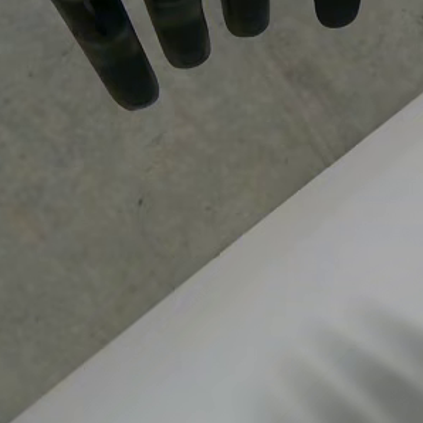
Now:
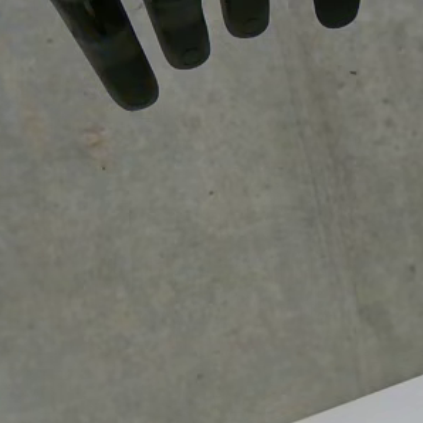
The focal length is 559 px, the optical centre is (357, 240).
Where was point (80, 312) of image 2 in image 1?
out of view
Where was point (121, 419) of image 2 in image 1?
[74, 275]
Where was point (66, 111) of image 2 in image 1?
out of view
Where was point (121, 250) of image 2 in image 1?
out of view
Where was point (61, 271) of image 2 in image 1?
out of view
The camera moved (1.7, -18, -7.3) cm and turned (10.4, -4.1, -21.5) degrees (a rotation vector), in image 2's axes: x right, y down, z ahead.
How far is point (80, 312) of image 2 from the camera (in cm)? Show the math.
Same point in image 1: out of view, so can't triangulate
Estimated depth ≈ 64.6 cm
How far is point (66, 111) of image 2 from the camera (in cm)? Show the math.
Same point in image 1: out of view, so can't triangulate
Estimated depth ≈ 62.1 cm
